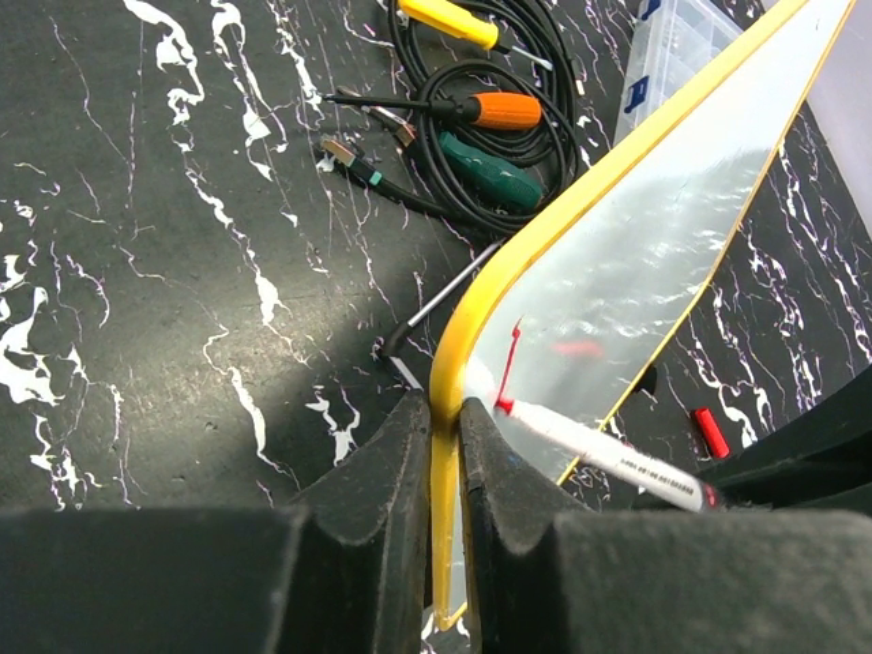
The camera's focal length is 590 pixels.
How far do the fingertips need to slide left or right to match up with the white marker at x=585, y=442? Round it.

right: 0.04 metres

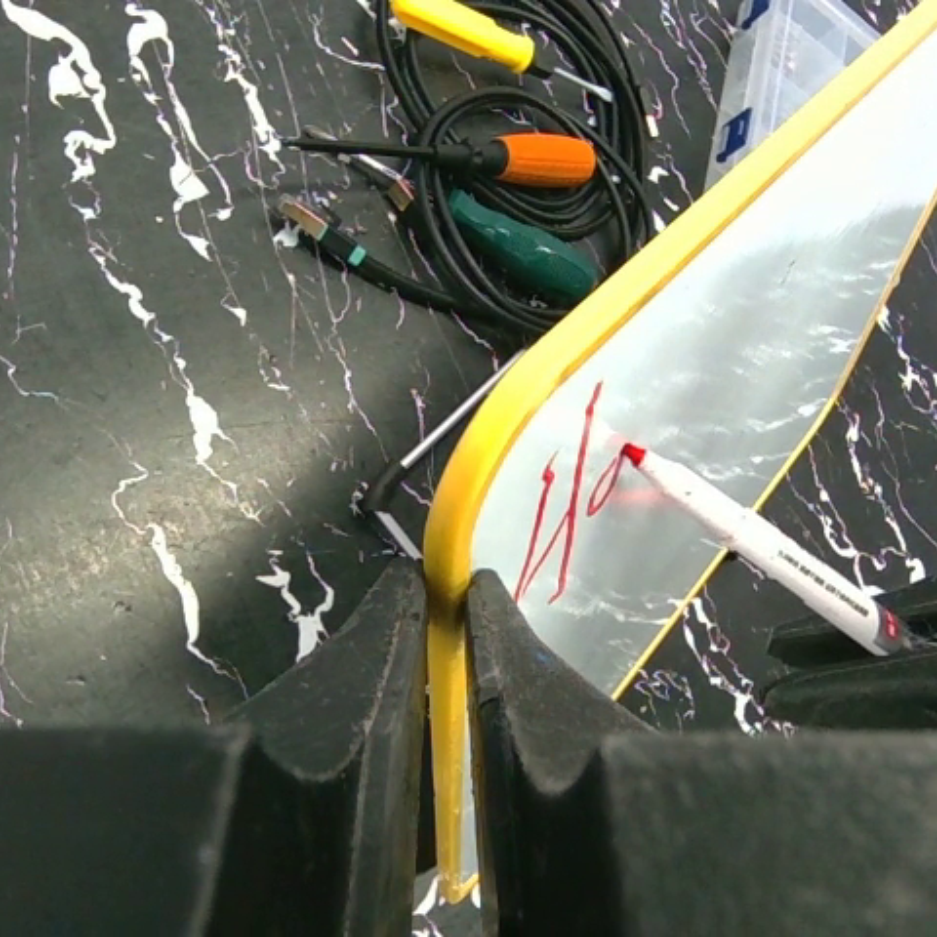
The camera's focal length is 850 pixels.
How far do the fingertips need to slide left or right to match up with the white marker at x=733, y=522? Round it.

right: 0.06 metres

